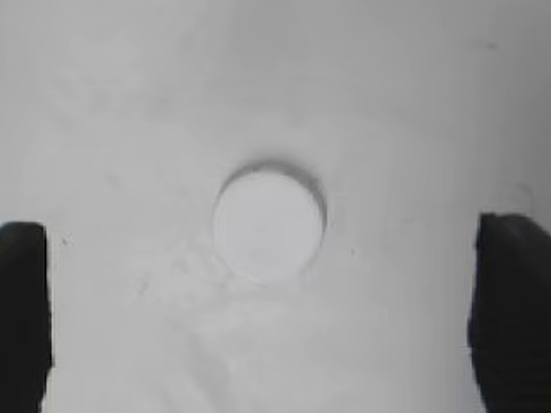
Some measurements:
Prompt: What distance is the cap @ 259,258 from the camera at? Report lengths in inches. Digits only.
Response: 11.8

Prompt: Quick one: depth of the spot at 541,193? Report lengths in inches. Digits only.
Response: 11.5

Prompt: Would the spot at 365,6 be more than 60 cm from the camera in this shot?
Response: no

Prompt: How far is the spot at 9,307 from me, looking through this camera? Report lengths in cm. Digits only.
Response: 10.5

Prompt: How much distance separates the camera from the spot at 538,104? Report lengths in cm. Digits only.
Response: 28.7

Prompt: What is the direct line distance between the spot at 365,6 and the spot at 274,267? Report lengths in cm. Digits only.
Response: 9.6

